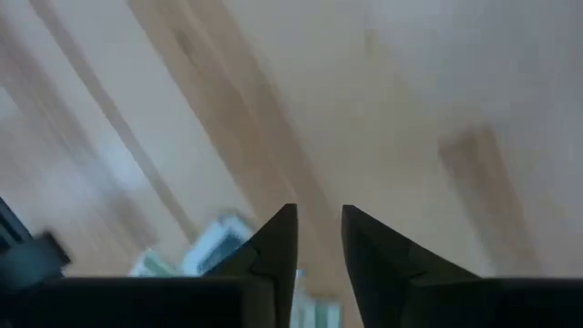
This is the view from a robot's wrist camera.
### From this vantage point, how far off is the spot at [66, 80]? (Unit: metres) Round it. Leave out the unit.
0.15

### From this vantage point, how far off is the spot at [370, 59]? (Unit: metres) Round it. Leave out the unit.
0.12

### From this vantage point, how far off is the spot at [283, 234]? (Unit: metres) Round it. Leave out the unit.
0.08

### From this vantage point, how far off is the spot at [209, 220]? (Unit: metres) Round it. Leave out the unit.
0.16

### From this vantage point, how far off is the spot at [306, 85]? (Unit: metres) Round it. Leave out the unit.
0.13

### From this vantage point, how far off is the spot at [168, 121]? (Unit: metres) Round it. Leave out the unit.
0.15

